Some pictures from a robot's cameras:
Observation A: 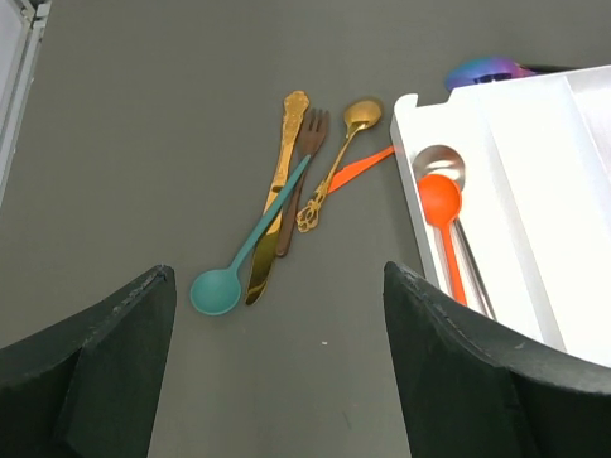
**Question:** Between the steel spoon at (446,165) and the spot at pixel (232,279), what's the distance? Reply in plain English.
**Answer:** Close to 21.1 centimetres.

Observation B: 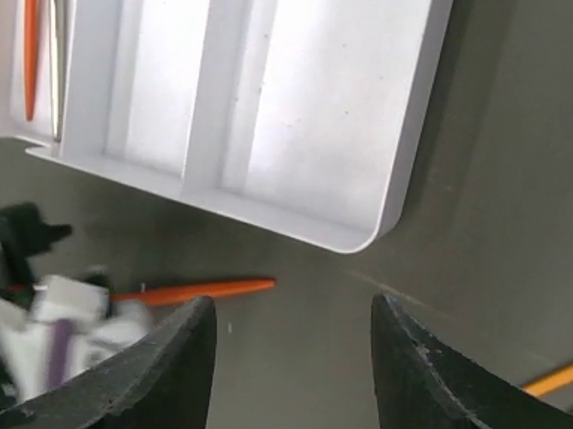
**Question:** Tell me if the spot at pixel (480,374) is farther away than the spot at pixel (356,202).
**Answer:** No

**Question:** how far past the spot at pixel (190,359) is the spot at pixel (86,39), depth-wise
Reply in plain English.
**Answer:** Around 21.7 centimetres, I think.

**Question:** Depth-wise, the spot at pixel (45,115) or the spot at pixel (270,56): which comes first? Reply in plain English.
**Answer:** The closer one is the spot at pixel (270,56).

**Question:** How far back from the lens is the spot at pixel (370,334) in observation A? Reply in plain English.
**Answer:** Estimated at 41.3 centimetres.

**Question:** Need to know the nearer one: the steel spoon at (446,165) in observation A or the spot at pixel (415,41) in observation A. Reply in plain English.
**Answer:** The closer one is the steel spoon at (446,165) in observation A.

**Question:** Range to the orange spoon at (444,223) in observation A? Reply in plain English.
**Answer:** It's 43.0 centimetres away.

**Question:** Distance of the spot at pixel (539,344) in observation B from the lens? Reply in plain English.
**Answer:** 25.7 centimetres from the camera.

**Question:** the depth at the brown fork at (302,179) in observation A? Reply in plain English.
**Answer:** Close to 46.7 centimetres.

